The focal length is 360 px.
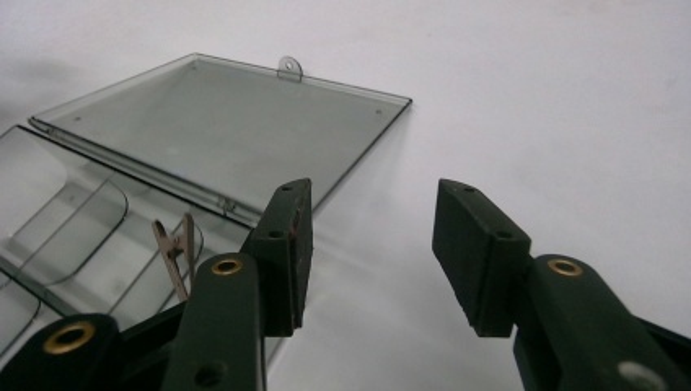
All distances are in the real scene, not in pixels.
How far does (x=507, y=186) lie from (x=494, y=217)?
0.109 metres

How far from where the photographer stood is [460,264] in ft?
0.271

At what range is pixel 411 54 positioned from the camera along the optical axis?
0.242m

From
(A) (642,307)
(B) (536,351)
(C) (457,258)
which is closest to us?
(B) (536,351)

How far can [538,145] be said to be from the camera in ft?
0.607

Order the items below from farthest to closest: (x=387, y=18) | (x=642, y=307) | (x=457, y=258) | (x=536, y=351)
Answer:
(x=387, y=18), (x=642, y=307), (x=457, y=258), (x=536, y=351)

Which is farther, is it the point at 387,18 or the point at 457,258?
the point at 387,18

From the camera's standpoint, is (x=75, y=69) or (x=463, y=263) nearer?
(x=463, y=263)

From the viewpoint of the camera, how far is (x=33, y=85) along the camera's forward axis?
0.298m

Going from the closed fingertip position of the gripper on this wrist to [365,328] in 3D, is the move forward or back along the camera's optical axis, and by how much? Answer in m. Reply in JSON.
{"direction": "forward", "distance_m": 0.035}

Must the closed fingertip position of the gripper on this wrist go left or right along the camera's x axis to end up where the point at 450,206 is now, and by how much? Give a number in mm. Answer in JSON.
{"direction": "right", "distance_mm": 18}

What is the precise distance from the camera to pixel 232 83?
0.838 ft

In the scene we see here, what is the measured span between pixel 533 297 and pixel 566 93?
183 millimetres

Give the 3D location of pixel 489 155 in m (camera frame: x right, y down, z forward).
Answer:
(0.076, -0.021, 0.186)

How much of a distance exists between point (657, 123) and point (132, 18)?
1.367 ft

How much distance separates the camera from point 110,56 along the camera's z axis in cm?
30.4

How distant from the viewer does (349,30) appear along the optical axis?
0.885 feet

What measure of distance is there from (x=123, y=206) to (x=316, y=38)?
0.587 feet

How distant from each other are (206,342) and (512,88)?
0.712ft

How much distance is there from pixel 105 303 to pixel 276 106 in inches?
5.77

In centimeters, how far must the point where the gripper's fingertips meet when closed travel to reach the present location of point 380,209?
6.6

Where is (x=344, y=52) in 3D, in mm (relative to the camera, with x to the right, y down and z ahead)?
(0, -103, 255)

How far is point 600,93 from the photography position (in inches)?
7.79

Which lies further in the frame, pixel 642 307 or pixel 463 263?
pixel 642 307

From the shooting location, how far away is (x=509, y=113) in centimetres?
20.0

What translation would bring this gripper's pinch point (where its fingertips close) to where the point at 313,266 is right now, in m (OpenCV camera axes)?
(-0.023, 0.027, 0.054)

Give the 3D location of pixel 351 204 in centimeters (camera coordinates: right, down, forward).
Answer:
(0.3, 0.5, 18.2)
